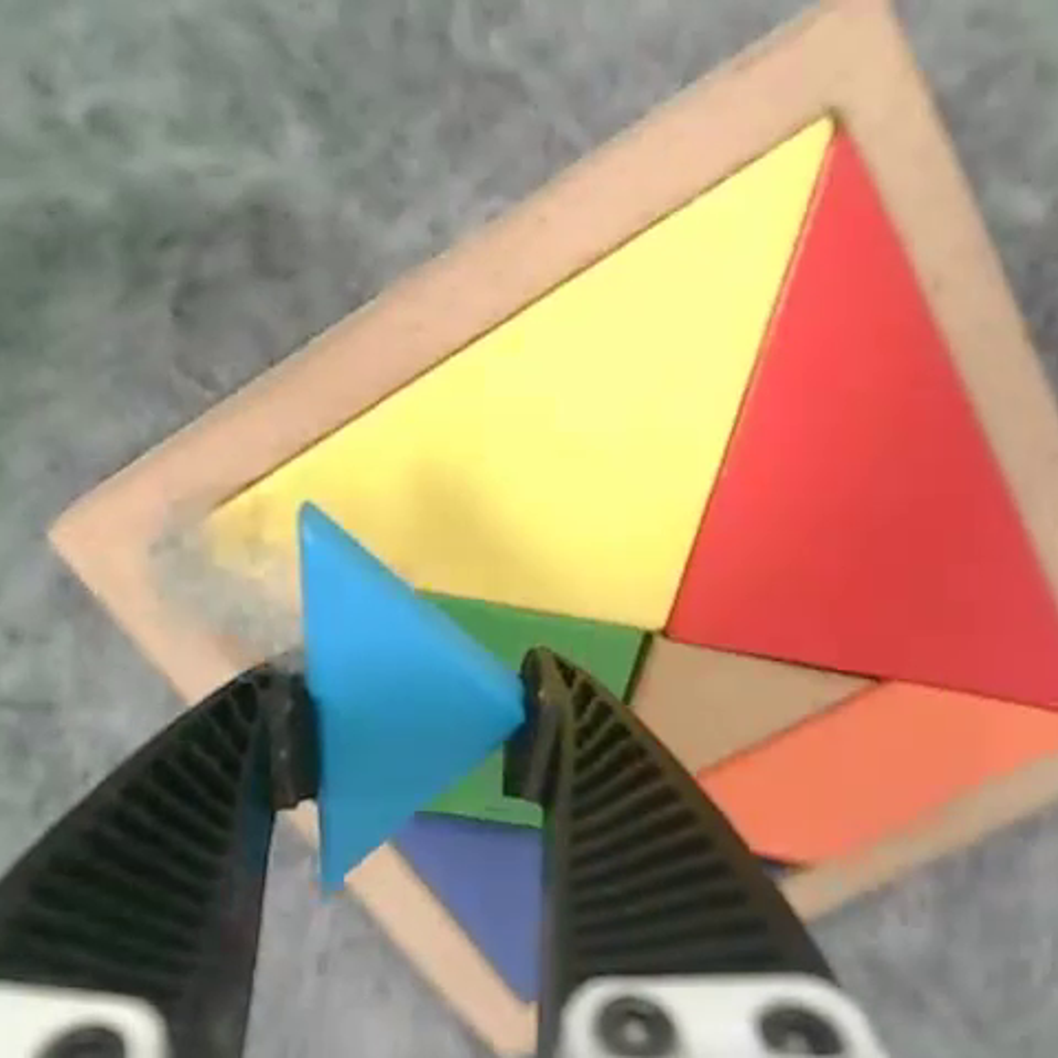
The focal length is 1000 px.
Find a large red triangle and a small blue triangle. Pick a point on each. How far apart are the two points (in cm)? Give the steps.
Large red triangle: pixel (862, 545), depth ≈ 14.0 cm
Small blue triangle: pixel (417, 704), depth ≈ 11.4 cm
Offset across the image ≈ 6.5 cm
Depth offset = 14.0 − 11.4 = 2.6 cm
Total distance = √(offset across the image² + depth offset²) = √(6.5² + 2.6²) = 7.0 cm
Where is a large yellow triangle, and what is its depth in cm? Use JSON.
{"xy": [534, 474], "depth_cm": 13.5}
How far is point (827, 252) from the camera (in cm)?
12.5
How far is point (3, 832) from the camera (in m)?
0.165
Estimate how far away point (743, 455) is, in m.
0.134
